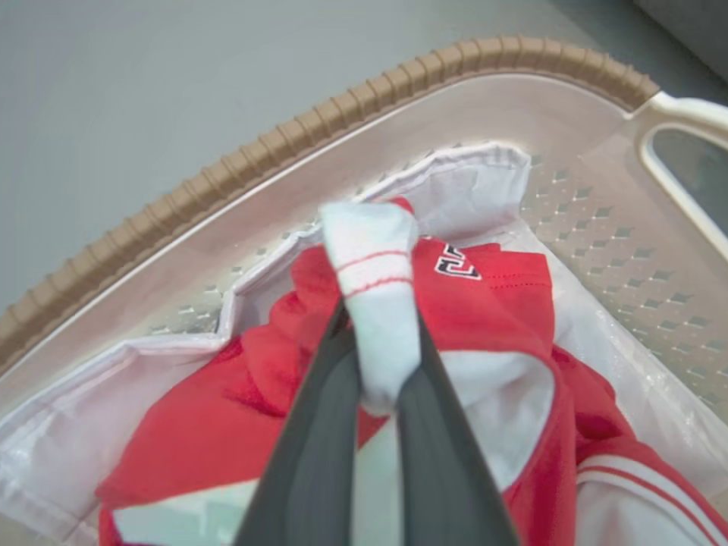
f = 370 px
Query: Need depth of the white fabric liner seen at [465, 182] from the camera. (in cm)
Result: 17.9 cm
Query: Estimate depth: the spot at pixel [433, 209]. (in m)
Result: 0.189 m
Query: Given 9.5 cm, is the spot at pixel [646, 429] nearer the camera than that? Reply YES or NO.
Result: NO
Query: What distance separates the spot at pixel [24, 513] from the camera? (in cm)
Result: 12.2 cm
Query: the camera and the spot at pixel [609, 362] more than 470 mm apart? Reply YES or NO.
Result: NO
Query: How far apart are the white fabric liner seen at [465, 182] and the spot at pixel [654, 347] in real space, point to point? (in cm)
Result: 12.5 cm
